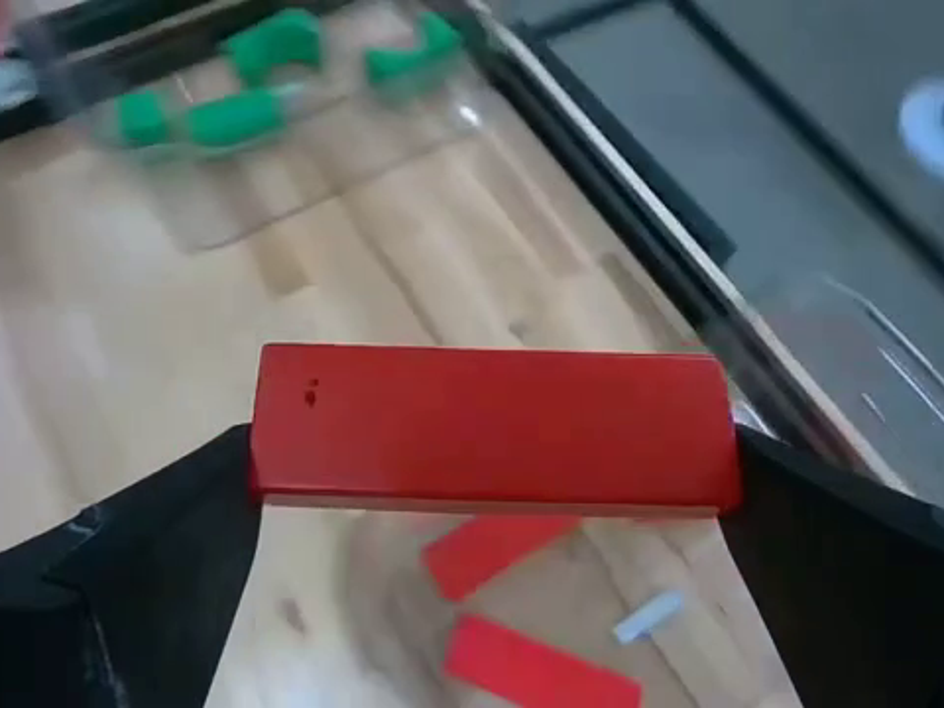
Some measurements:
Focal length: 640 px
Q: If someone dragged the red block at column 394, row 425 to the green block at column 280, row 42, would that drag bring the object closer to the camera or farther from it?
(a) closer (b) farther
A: (b)
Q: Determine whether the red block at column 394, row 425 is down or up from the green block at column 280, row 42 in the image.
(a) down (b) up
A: (a)
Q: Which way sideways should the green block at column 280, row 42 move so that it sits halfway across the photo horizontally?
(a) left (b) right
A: (b)
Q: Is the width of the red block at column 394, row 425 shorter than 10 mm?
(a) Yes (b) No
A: (b)
